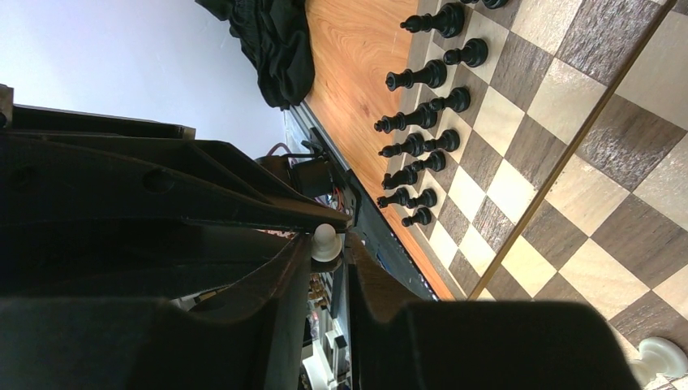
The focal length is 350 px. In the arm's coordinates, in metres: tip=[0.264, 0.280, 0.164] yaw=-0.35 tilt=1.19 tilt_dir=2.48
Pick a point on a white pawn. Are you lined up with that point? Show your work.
White pawn: at (663, 359)
Spot straight below the gripper: (326, 238)
Gap right in the picture: about 0.082 m
Gap up in the picture: about -0.039 m
Picture right, in the arm's axes = (cos(yaw), sin(yaw)) = (cos(-0.35), sin(-0.35)) = (0.939, -0.343)
Picture up, in the arm's axes = (-sin(yaw), cos(yaw)) = (0.343, 0.939)
Move = gap right * picture right + gap up * picture up = 0.082 * (0.939, -0.343) + (-0.039) * (0.343, 0.939) = (0.064, -0.065) m
Target = tip + move = (0.264, 0.280) + (0.064, -0.065) = (0.328, 0.215) m
Length of the move = sqrt(0.064^2 + (-0.065)^2) = 0.091 m
Lined up (within 0.02 m)? 0.091 >= 0.02, so no
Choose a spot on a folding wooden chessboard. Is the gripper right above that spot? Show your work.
Folding wooden chessboard: at (560, 223)
Spot straight below the gripper: (326, 238)
Gap right in the picture: about 0.022 m
Gap up in the picture: about -0.012 m (measured in the arm's xy plane; from this camera angle, the point appears above the landing spot)
Picture right, in the arm's axes = (cos(yaw), sin(yaw)) = (cos(-0.35), sin(-0.35)) = (0.939, -0.343)
Picture up, in the arm's axes = (-sin(yaw), cos(yaw)) = (0.343, 0.939)
Move = gap right * picture right + gap up * picture up = 0.022 * (0.939, -0.343) + (-0.012) * (0.343, 0.939) = (0.017, -0.019) m
Target = tip + move = (0.264, 0.280) + (0.017, -0.019) = (0.281, 0.261) m
Length of the move = sqrt(0.017^2 + (-0.019)^2) = 0.025 m
Lined up (within 0.02 m)? 0.025 >= 0.02, so no
